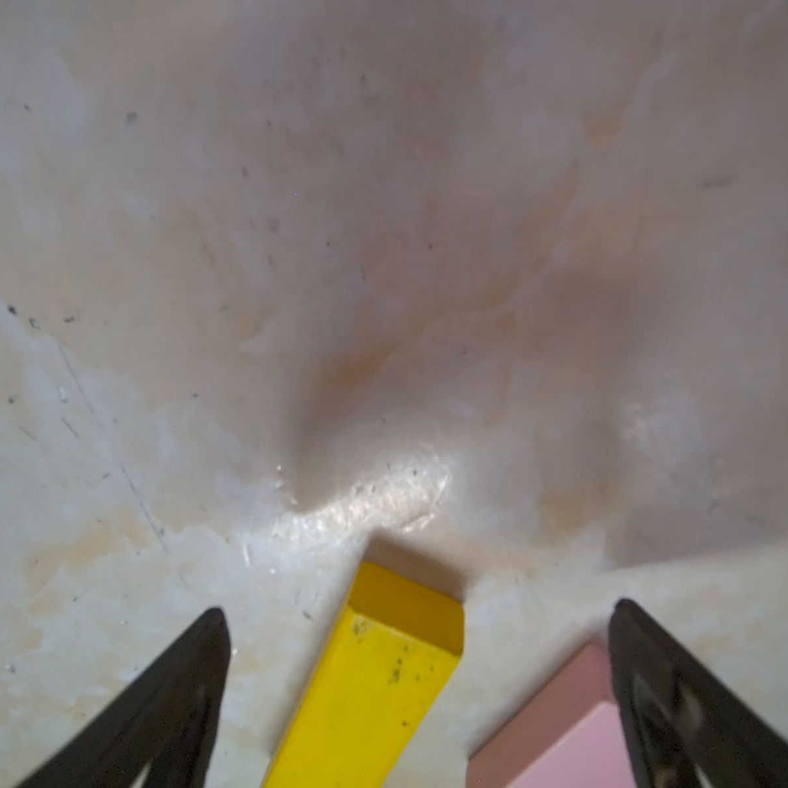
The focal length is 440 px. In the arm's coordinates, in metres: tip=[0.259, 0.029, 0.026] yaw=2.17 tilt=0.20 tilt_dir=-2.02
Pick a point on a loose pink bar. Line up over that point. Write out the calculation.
Loose pink bar: at (561, 722)
Where the gripper would land: (414, 610)
Offset right in the picture: about 0.036 m
Offset up in the picture: about -0.027 m
Picture right, in the arm's axes = (cos(yaw), sin(yaw)) = (cos(2.17), sin(2.17)) = (-0.564, 0.826)
Picture up, in the arm's axes = (-sin(yaw), cos(yaw)) = (-0.826, -0.564)
Move = offset right * picture right + offset up * picture up = 0.036 * (-0.564, 0.826) + (-0.027) * (-0.826, -0.564) = (0.002, 0.045) m
Target = tip + move = (0.259, 0.029) + (0.002, 0.045) = (0.261, 0.074) m
Distance to move = sqrt(0.002^2 + 0.045^2) = 0.045 m
Already lined up (within 0.02 m)? 0.045 >= 0.02, so no
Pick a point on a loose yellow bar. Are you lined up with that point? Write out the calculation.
Loose yellow bar: at (377, 689)
Where the gripper would land: (414, 610)
Offset right in the picture: about -0.009 m
Offset up in the picture: about -0.020 m
Picture right, in the arm's axes = (cos(yaw), sin(yaw)) = (cos(2.17), sin(2.17)) = (-0.564, 0.826)
Picture up, in the arm's axes = (-sin(yaw), cos(yaw)) = (-0.826, -0.564)
Move = offset right * picture right + offset up * picture up = -0.009 * (-0.564, 0.826) + (-0.020) * (-0.826, -0.564) = (0.022, 0.004) m
Target = tip + move = (0.259, 0.029) + (0.022, 0.004) = (0.281, 0.033) m
Distance to move = sqrt(0.022^2 + 0.004^2) = 0.022 m
Lined up (within 0.02 m)? 0.022 >= 0.02, so no
